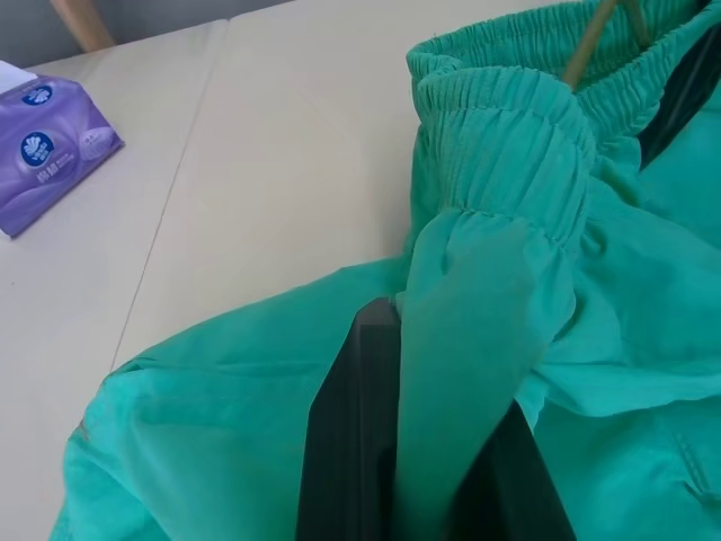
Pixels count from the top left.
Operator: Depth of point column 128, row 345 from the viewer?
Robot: 242 mm
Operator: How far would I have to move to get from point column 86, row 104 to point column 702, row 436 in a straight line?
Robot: 434 mm
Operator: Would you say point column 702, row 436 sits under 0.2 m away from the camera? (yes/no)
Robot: yes
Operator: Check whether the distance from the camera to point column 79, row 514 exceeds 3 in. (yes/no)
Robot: yes
